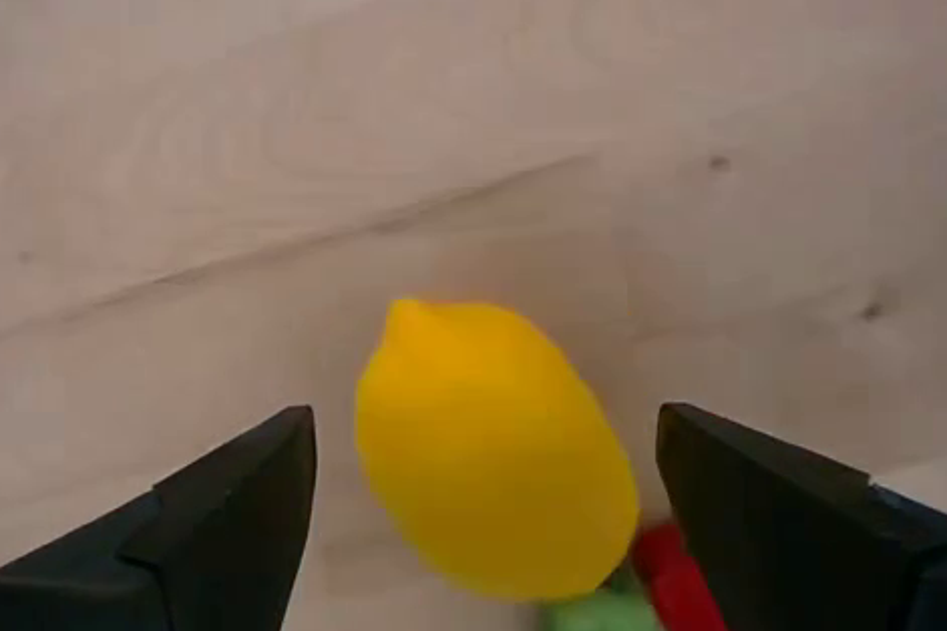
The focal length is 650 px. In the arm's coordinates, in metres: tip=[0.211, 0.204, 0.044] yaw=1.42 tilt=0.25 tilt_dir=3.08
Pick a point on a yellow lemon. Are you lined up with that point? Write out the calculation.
Yellow lemon: pixel (487, 445)
Where the gripper would land: (481, 430)
Gap right in the image: about 0.001 m
Gap up in the image: about -0.003 m
Image right, in the arm's axes = (cos(yaw), sin(yaw)) = (cos(1.42), sin(1.42)) = (0.150, 0.989)
Image up, in the arm's axes = (-sin(yaw), cos(yaw)) = (-0.989, 0.150)
Move = gap right * image right + gap up * image up = 0.001 * (0.150, 0.989) + (-0.003) * (-0.989, 0.150) = (0.003, 0.001) m
Target = tip + move = (0.211, 0.204) + (0.003, 0.001) = (0.214, 0.205) m
Distance to move = sqrt(0.003^2 + 0.001^2) = 0.003 m
Lined up (within 0.02 m)? 0.003 < 0.02, so yes
